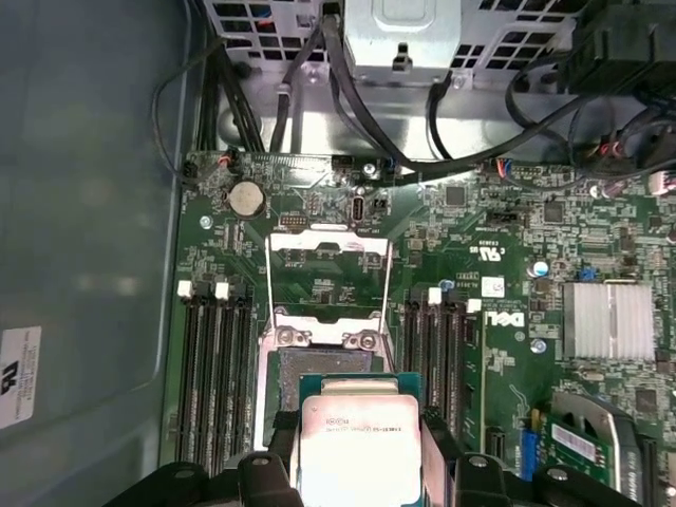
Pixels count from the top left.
Let me know the depth of the cpu cover at (330, 241).
=> The distance from the camera to the cpu cover at (330, 241) is 20.3 centimetres.
How far would I have to move to get from the surface at (34, 464) to the cpu cover at (330, 241) in a straight line?
=> Measured point to point, the surface at (34, 464) and the cpu cover at (330, 241) are 14.1 centimetres apart.
Which is closer to the camera if you compare the surface at (34, 464) and the surface at (214, 465)?
=> In the comparison between the surface at (34, 464) and the surface at (214, 465), the closer to the camera is the surface at (34, 464).
The surface at (203, 198) to the surface at (561, 303), how far?
=> Taking depth into account, the surface at (203, 198) and the surface at (561, 303) are 21.8 centimetres apart.
Camera-wise, the surface at (220, 101) or the surface at (187, 361), which is closer?
=> Between the surface at (187, 361) and the surface at (220, 101), the nearer to the camera turns out to be the surface at (187, 361).
